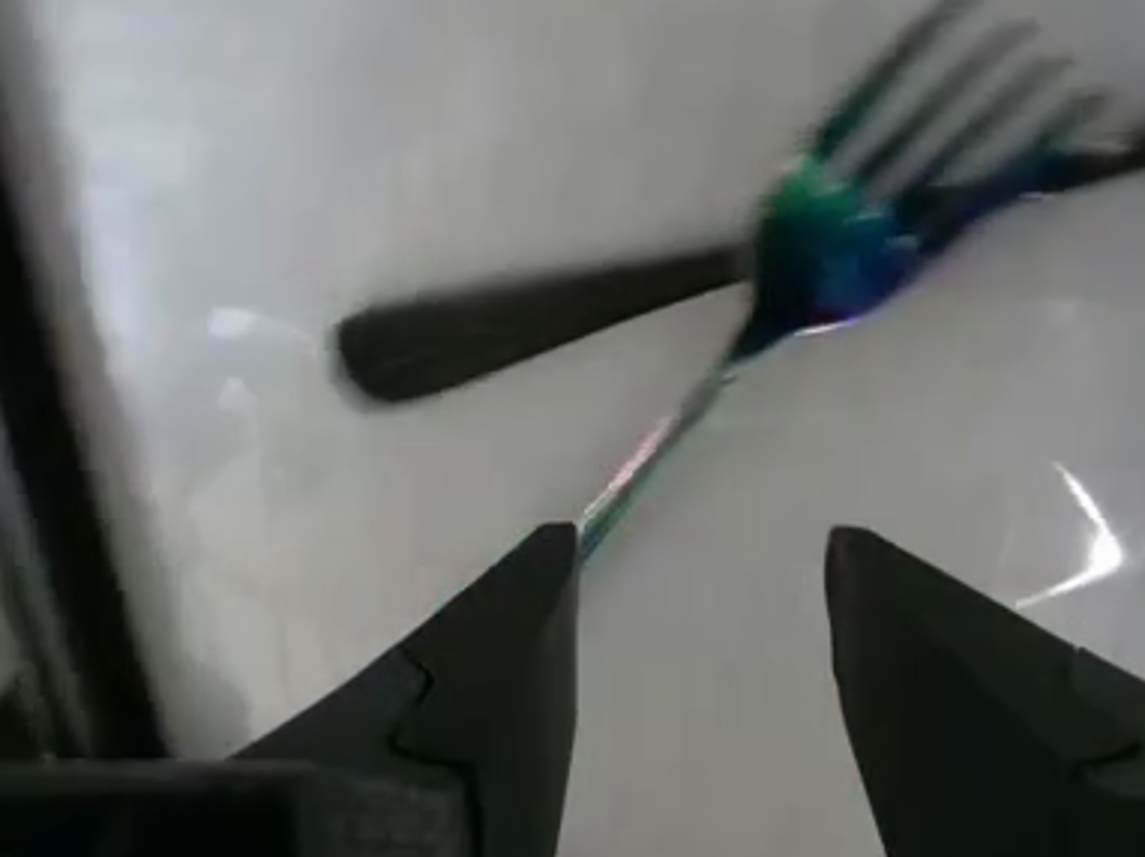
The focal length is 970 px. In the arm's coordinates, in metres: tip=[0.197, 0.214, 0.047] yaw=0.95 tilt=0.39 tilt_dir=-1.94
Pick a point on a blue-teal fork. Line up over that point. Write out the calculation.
Blue-teal fork: at (804, 268)
Spot straight below the gripper: (800, 391)
Error right in the image ≈ -0.001 m
Error up in the image ≈ 0.020 m
Image right, in the arm's axes = (cos(yaw), sin(yaw)) = (cos(0.95), sin(0.95)) = (0.582, 0.813)
Image up, in the arm's axes = (-sin(yaw), cos(yaw)) = (-0.813, 0.582)
Move = error right × image right + error up × image up = -0.001 × (0.582, 0.813) + 0.020 × (-0.813, 0.582) = (-0.017, 0.011) m
New position = tip + move = (0.197, 0.214) + (-0.017, 0.011) = (0.180, 0.225) m
Length of the move = √((-0.017)² + 0.011²) = 0.02025 m
Lined up before moving (within 0.02 m)? 0.02025 ≥ 0.02, so no
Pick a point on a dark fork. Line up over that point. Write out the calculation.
Dark fork: at (909, 208)
Spot straight below the gripper: (800, 391)
Error right in the image ≈ 0.013 m
Error up in the image ≈ 0.030 m
Image right, in the arm's axes = (cos(yaw), sin(yaw)) = (cos(0.95), sin(0.95)) = (0.582, 0.813)
Image up, in the arm's axes = (-sin(yaw), cos(yaw)) = (-0.813, 0.582)
Move = error right × image right + error up × image up = 0.013 × (0.582, 0.813) + 0.030 × (-0.813, 0.582) = (-0.017, 0.028) m
New position = tip + move = (0.197, 0.214) + (-0.017, 0.028) = (0.180, 0.242) m
Length of the move = √((-0.017)² + 0.028²) = 0.033 m
Lined up before moving (within 0.02 m)? 0.033 ≥ 0.02, so no
